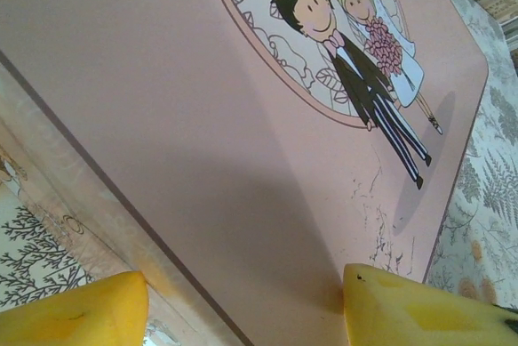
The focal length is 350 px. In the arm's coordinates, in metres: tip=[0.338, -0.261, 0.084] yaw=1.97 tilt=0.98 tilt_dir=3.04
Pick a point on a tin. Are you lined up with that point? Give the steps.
Tin: at (216, 123)
Going straight down, the gripper lands at: (243, 286)
Error right in the picture: about -0.019 m
Error up in the picture: about 0.038 m
Picture right, in the arm's axes = (cos(yaw), sin(yaw)) = (cos(1.97), sin(1.97)) = (-0.389, 0.921)
Picture up, in the arm's axes = (-sin(yaw), cos(yaw)) = (-0.921, -0.389)
Move = error right * picture right + error up * picture up = -0.019 * (-0.389, 0.921) + 0.038 * (-0.921, -0.389) = (-0.028, -0.032) m
Target = tip + move = (0.338, -0.261) + (-0.028, -0.032) = (0.310, -0.293) m
Length of the move = sqrt((-0.028)^2 + (-0.032)^2) = 0.043 m
Lined up (within 0.02 m)? 0.043 >= 0.02, so no
